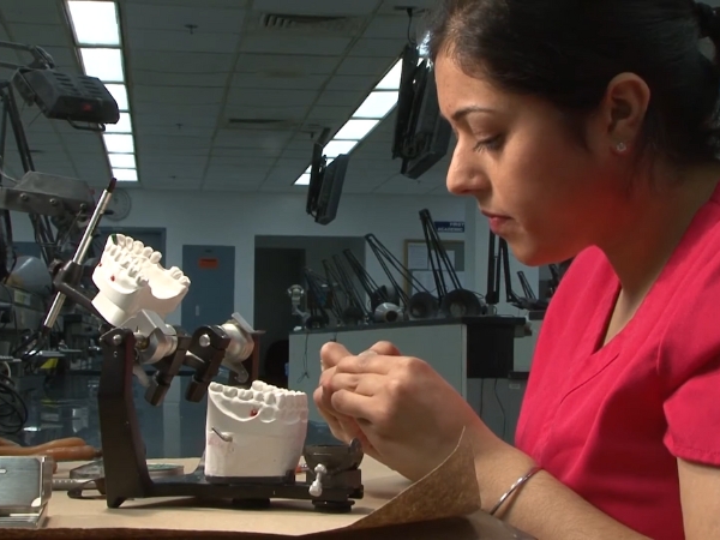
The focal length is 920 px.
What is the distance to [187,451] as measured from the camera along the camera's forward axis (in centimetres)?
124

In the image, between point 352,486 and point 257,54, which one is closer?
point 352,486

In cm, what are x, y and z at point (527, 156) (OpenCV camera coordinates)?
(12, -8, 67)

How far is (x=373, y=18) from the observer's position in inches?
229

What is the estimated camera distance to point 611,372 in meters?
0.67

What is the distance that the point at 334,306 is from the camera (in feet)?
30.9

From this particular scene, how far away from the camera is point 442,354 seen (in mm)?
4621

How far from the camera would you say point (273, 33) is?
20.1ft

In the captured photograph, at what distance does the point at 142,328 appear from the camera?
23.9 inches

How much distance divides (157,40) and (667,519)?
600 centimetres

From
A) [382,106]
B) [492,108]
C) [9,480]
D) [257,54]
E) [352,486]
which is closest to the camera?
[9,480]

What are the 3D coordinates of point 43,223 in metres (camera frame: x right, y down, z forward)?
(-1.10, -0.16, 3.19)

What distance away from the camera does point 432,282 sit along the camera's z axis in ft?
42.0

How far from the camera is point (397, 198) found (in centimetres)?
1304

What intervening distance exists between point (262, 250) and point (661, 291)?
13801mm

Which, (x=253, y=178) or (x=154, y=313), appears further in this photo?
(x=253, y=178)

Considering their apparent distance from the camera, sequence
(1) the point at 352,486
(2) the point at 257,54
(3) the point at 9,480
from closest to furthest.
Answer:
(3) the point at 9,480, (1) the point at 352,486, (2) the point at 257,54

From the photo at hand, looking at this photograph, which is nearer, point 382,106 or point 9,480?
point 9,480

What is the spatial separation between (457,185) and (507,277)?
19.1ft

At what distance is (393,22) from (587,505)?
5.55 metres

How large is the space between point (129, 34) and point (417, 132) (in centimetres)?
206

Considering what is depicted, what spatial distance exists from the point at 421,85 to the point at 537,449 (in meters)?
4.79

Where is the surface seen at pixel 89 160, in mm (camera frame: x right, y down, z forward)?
(-2962, -1202, 10067)
